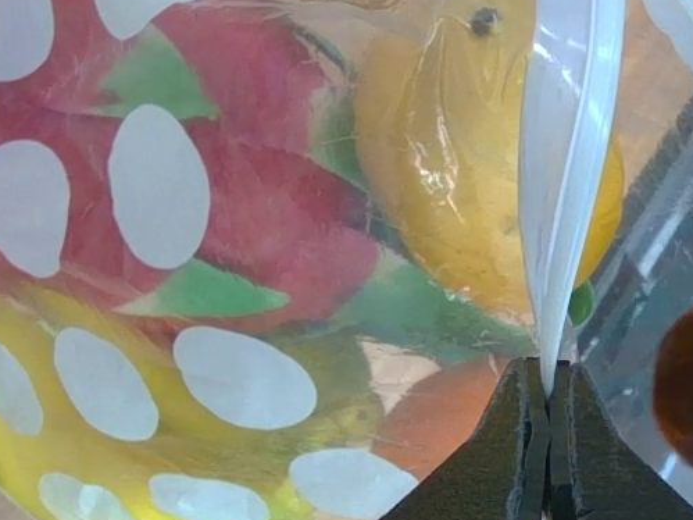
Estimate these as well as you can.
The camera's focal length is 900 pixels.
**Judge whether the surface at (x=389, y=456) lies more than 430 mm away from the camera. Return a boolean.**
false

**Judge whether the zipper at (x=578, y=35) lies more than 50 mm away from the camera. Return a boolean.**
true

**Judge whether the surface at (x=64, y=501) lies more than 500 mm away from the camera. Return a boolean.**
false

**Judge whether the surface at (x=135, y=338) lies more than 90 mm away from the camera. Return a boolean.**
true

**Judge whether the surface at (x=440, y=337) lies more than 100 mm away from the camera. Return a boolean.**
true

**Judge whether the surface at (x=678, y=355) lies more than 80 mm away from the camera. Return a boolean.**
true

